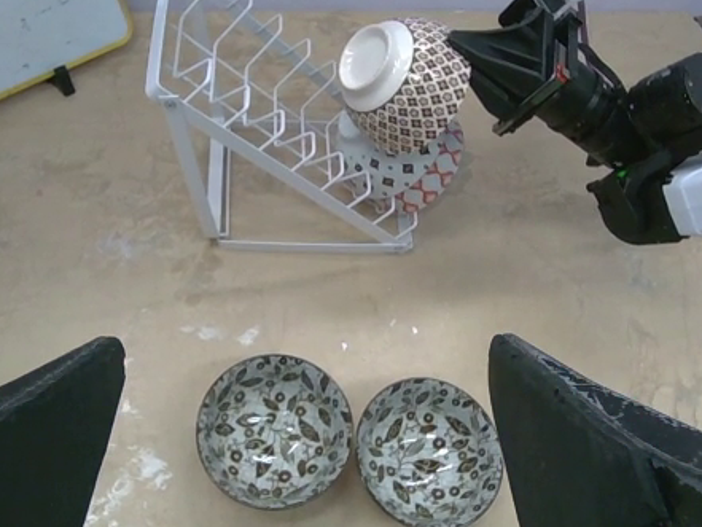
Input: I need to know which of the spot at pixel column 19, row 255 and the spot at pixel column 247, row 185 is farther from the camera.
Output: the spot at pixel column 247, row 185
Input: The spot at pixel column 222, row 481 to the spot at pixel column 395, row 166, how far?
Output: 0.30 m
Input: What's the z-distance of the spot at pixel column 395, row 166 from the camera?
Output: 0.55 m
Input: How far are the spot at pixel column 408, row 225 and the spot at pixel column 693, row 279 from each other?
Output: 0.33 m
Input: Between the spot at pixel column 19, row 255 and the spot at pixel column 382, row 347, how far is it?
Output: 0.34 m
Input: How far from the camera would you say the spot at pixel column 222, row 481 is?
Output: 0.45 m
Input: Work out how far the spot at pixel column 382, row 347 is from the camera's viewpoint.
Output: 0.58 m
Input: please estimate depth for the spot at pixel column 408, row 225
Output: 0.64 m
